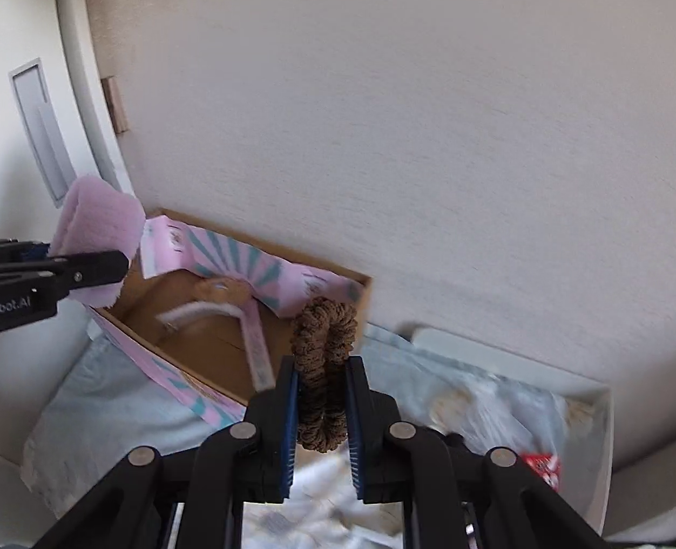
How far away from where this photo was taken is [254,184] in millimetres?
351

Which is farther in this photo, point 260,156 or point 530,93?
point 260,156

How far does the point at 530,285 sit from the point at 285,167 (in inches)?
10.44

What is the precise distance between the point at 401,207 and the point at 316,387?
0.219 m

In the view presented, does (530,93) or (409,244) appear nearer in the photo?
(530,93)

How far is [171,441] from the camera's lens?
0.981 ft

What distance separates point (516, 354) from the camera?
0.332 m

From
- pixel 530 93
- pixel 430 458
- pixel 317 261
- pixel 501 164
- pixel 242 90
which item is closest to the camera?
pixel 430 458

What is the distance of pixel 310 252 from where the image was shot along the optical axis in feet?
1.229

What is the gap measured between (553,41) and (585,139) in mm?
73

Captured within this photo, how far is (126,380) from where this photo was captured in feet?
1.137

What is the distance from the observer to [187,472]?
6.1cm

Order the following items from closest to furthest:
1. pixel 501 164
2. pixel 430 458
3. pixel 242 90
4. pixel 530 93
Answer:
pixel 430 458 < pixel 530 93 < pixel 501 164 < pixel 242 90

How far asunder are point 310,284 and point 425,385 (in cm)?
17.7

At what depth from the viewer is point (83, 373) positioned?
0.343 meters

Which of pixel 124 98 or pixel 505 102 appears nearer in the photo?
pixel 505 102

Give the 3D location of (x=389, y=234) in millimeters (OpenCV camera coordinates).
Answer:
(49, -39, 317)

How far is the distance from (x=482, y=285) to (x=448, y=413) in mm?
148

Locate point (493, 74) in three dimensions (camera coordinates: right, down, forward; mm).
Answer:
(110, -138, 182)

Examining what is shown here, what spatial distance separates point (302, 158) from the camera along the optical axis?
1.006ft

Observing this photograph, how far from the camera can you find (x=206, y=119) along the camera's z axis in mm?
320

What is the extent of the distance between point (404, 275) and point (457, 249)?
67 mm

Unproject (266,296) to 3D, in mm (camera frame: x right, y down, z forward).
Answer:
(-89, 27, 406)
